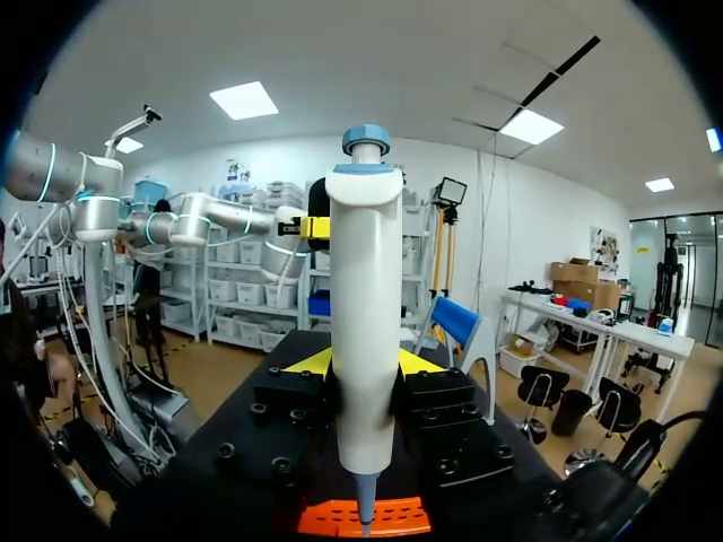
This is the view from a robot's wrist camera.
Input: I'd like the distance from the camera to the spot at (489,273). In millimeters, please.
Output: 2766
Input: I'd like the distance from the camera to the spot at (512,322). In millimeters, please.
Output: 2757
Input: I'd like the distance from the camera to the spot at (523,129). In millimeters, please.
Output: 1897
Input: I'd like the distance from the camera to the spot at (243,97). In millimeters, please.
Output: 1689
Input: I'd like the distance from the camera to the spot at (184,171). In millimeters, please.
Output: 2671
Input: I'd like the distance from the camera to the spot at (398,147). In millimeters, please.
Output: 2698
